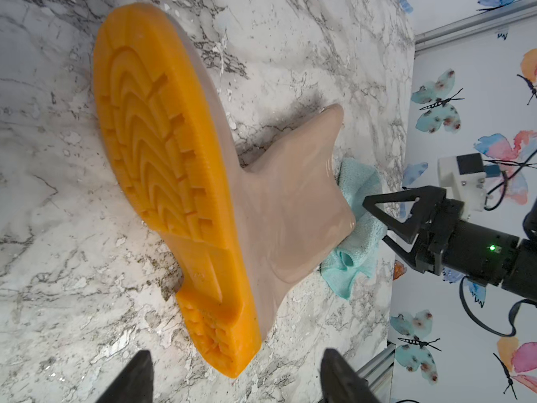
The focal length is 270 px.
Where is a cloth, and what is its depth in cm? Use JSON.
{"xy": [351, 260], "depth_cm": 39.6}
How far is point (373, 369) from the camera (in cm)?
58.1
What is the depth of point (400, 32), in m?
0.598
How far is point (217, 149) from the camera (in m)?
0.122
